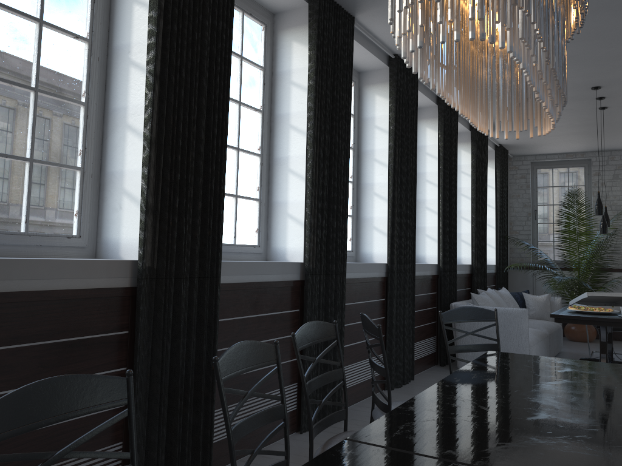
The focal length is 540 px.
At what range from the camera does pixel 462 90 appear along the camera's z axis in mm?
1619

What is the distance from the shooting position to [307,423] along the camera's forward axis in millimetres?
3876

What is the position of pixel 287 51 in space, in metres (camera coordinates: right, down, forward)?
(-0.19, -1.26, 4.24)

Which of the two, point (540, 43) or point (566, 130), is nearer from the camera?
point (540, 43)

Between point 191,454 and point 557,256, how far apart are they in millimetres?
8849

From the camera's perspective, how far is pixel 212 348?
2.99m

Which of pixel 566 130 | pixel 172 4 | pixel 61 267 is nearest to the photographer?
pixel 61 267

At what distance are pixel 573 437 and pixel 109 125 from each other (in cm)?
255

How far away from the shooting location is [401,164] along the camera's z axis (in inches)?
215

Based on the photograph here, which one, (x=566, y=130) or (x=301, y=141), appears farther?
(x=566, y=130)

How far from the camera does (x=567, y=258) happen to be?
9.04 metres

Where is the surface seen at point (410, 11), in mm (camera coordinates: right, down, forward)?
(208, -416, 1118)

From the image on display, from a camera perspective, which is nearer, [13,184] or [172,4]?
[13,184]

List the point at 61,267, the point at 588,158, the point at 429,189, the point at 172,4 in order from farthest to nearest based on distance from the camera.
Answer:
the point at 588,158 → the point at 429,189 → the point at 172,4 → the point at 61,267

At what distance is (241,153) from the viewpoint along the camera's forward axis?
3971 mm

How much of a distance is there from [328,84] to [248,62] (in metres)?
0.65

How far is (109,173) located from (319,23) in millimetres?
2085

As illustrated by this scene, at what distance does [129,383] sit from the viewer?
138 centimetres

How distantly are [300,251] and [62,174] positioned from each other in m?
1.81

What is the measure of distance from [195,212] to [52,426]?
1.21 m

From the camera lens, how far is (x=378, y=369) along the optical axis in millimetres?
2739

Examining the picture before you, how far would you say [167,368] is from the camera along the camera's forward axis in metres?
2.72

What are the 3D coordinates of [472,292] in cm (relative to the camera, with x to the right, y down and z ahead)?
(237, 119, 791)
